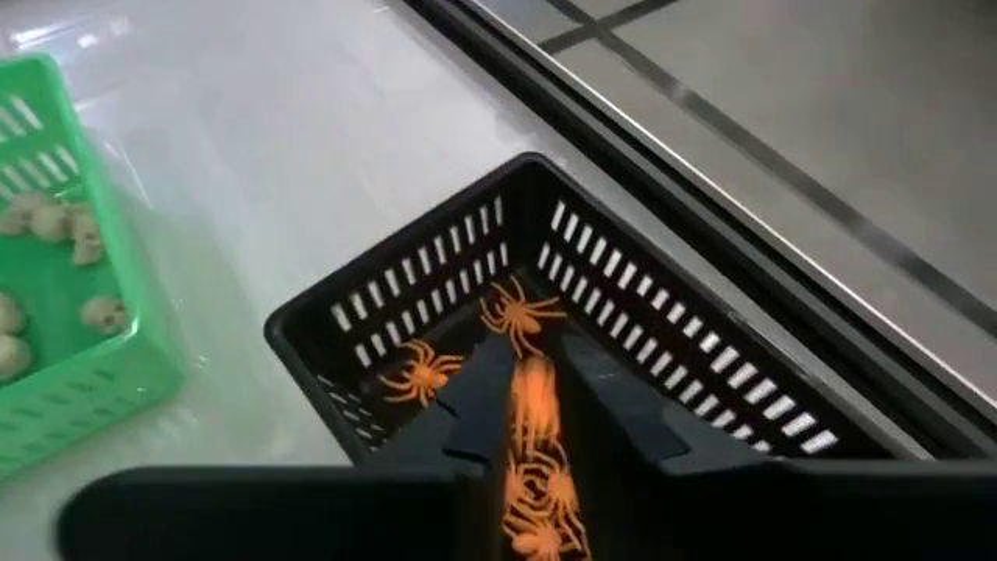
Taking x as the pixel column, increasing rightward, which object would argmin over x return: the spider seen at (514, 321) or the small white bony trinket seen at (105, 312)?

the small white bony trinket

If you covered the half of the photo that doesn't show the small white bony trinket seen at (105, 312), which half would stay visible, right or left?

left

